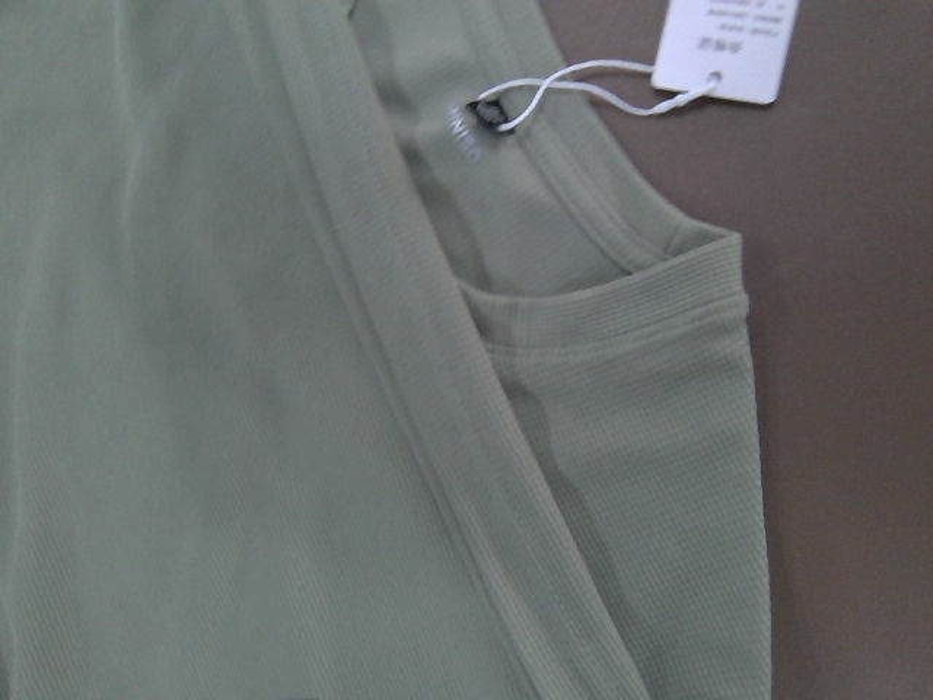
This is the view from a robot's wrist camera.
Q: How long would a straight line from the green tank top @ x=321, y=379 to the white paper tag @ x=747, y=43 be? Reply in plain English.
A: Just about 18.9cm.
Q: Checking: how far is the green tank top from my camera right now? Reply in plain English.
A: Close to 25.6cm.
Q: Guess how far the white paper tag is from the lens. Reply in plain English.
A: It's about 22.4cm away.
